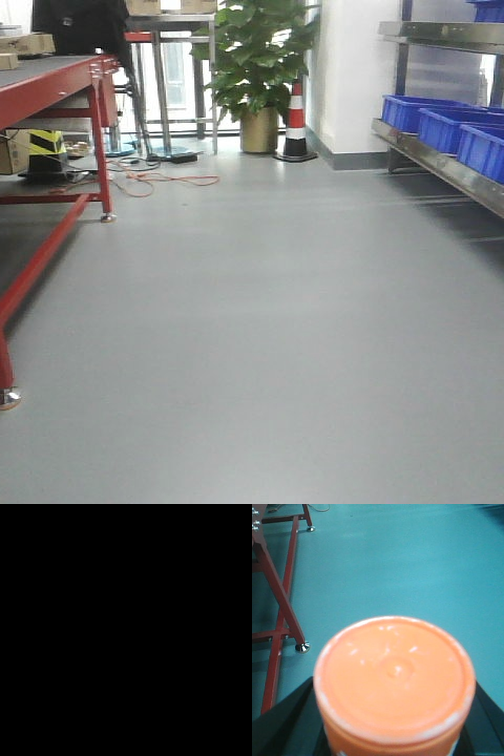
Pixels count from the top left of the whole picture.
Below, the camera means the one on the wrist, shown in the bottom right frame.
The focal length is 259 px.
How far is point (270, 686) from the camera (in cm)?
117.6
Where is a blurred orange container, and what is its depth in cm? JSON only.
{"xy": [394, 683], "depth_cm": 8.5}
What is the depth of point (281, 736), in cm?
8.4
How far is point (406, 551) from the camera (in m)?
2.091
